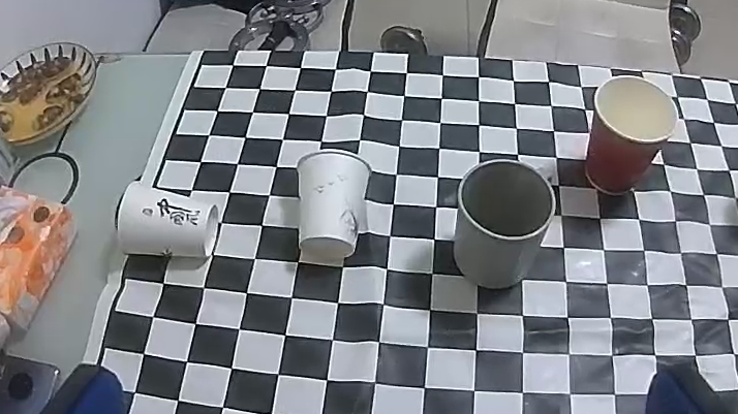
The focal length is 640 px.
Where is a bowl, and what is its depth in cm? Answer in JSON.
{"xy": [42, 105], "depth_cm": 75.1}
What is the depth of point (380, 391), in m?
0.55
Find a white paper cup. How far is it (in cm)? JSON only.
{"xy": [329, 203], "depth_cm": 60.6}
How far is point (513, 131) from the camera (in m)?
0.73
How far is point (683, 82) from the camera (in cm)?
78.1
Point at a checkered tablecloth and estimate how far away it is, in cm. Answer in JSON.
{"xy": [482, 392], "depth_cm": 54.8}
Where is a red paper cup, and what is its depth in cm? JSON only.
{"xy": [628, 136], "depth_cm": 58.8}
